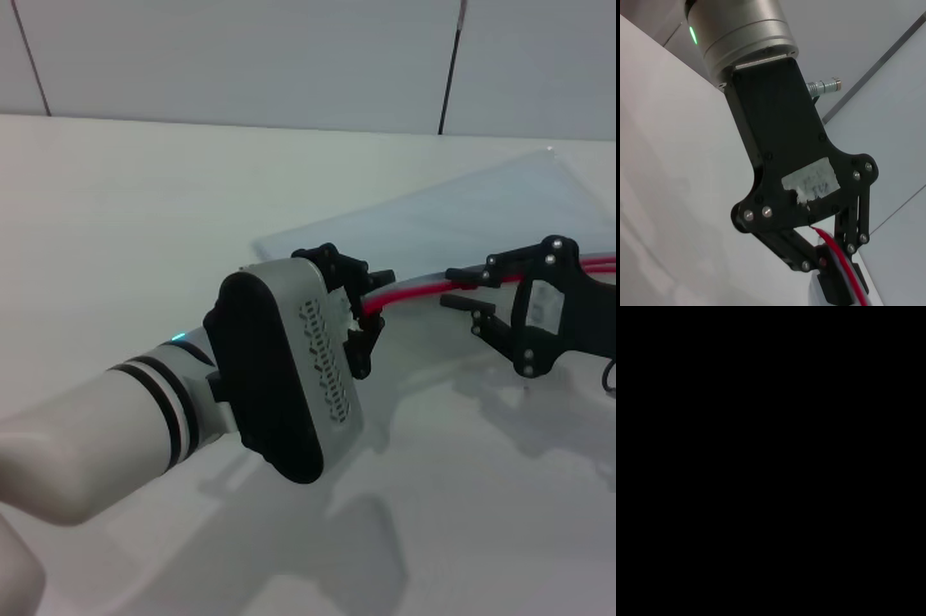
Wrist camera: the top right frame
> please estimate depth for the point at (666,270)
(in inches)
I'd estimate 9.3 inches.
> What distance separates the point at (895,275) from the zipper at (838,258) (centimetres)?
Best guess: 38.8 centimetres.
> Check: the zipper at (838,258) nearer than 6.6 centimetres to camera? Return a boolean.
False
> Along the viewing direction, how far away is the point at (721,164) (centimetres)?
I'd estimate 38.9 centimetres.
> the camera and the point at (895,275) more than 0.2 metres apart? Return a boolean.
True
